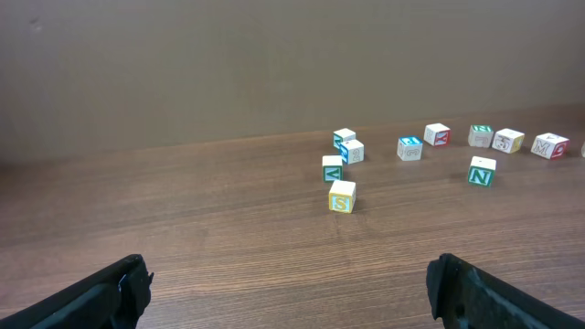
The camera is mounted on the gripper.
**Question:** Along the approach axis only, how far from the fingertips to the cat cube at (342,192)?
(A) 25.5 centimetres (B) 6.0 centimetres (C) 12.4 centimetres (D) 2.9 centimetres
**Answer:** (A)

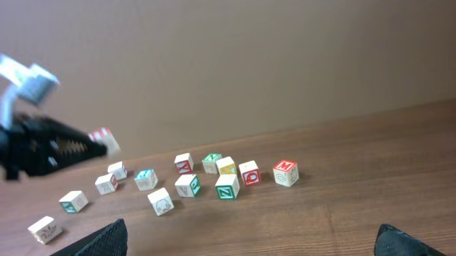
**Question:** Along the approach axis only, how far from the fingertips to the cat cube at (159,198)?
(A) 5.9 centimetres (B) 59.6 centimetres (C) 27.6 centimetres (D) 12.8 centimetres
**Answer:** (C)

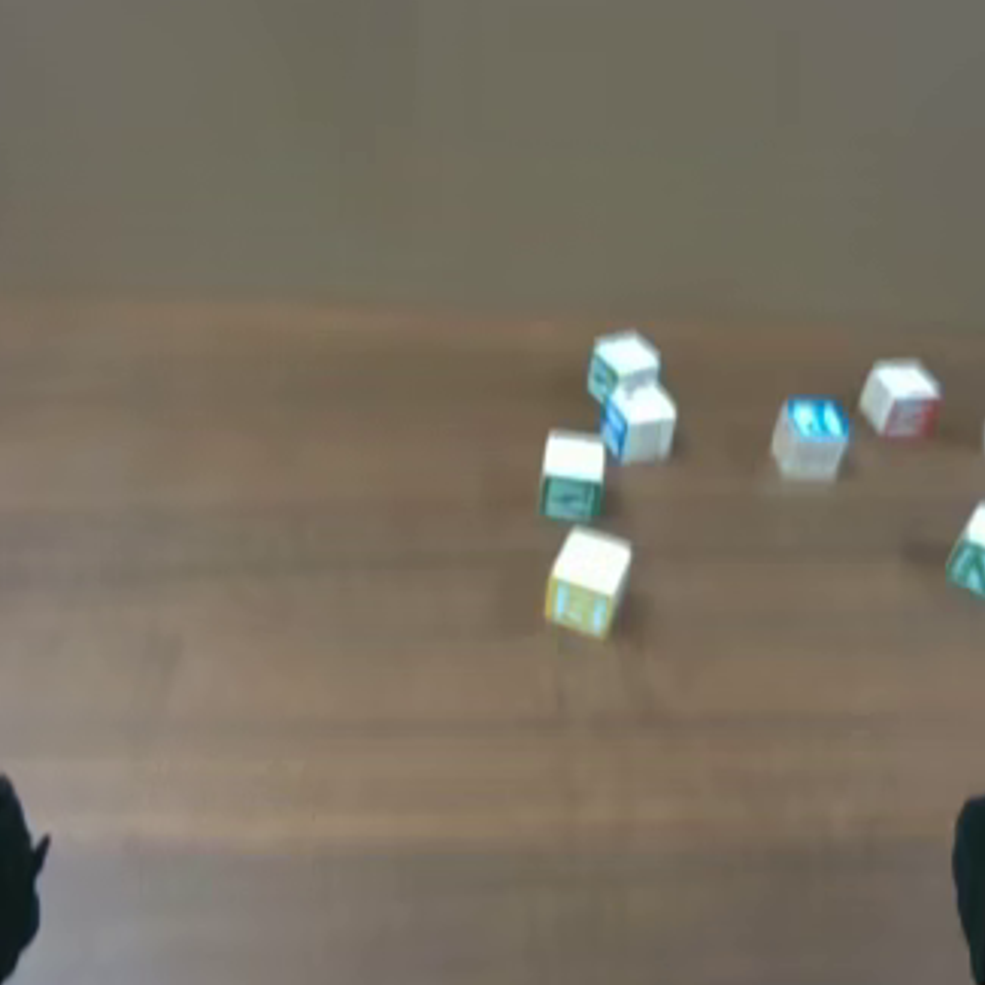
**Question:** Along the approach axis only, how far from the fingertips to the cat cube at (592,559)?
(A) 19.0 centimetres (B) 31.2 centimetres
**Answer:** (B)

